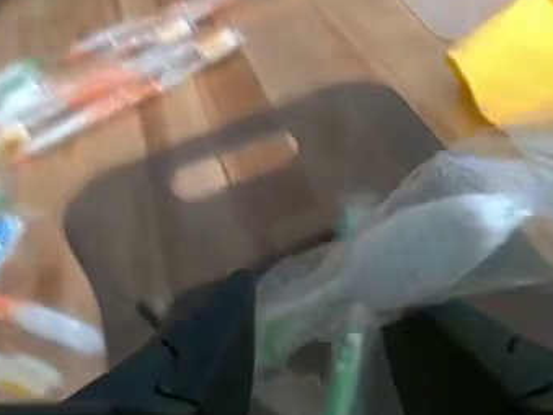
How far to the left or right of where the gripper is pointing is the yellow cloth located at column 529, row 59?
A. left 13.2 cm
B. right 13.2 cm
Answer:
B. right 13.2 cm
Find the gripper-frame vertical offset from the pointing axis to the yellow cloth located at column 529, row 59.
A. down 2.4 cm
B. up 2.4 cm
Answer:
B. up 2.4 cm
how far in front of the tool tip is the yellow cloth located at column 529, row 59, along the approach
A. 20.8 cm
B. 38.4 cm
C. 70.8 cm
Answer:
A. 20.8 cm
